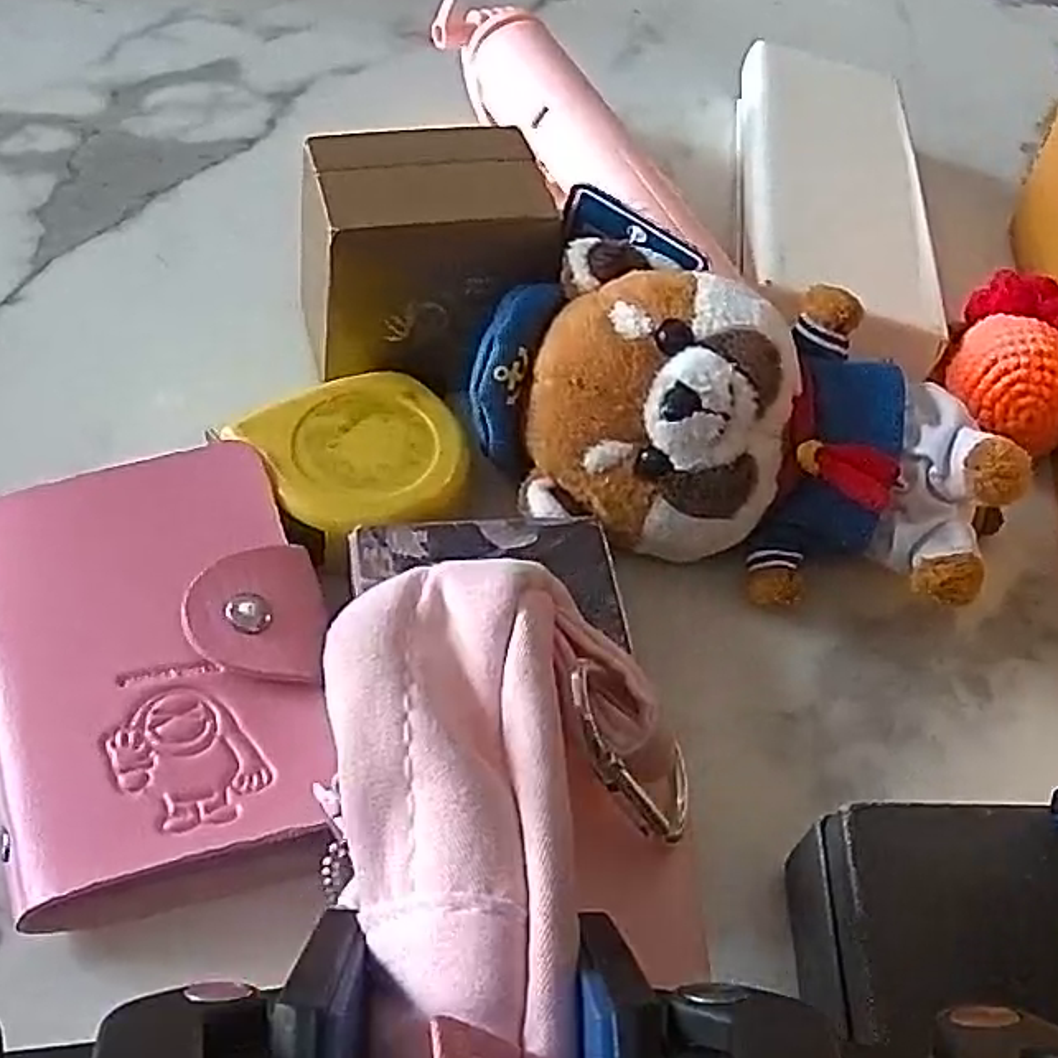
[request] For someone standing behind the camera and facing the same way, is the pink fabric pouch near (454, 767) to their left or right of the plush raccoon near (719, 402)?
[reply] left
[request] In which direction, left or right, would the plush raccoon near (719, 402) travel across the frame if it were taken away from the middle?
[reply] right
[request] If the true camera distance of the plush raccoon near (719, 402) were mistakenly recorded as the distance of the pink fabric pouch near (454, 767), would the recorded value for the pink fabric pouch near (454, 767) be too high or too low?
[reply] too high
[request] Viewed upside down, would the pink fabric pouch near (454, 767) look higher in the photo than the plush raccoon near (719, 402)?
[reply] yes
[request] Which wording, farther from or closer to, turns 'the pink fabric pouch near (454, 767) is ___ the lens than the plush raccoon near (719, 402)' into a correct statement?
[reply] closer to
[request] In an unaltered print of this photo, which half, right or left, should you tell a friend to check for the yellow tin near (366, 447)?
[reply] left
